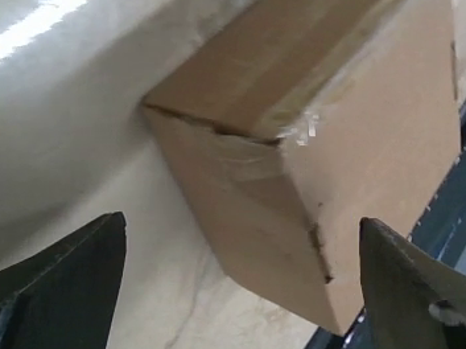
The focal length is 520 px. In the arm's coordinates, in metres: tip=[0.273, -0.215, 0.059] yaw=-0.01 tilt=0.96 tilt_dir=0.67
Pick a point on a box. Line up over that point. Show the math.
Box: pixel (310, 122)
Where the gripper would land: (136, 181)
Error right in the picture ≈ 0.016 m
Error up in the picture ≈ 0.030 m
Picture right, in the arm's axes = (cos(yaw), sin(yaw)) = (cos(-0.01), sin(-0.01)) = (1.000, -0.010)
Picture up, in the arm's axes = (-sin(yaw), cos(yaw)) = (0.010, 1.000)
Move = error right · picture right + error up · picture up = 0.016 · (1.000, -0.010) + 0.030 · (0.010, 1.000) = (0.016, 0.030) m
Goal = tip + move = (0.273, -0.215) + (0.016, 0.030) = (0.289, -0.185) m
Distance to move = √(0.016² + 0.030²) = 0.034 m
Lined up before the move (within 0.02 m)? 0.034 ≥ 0.02, so no
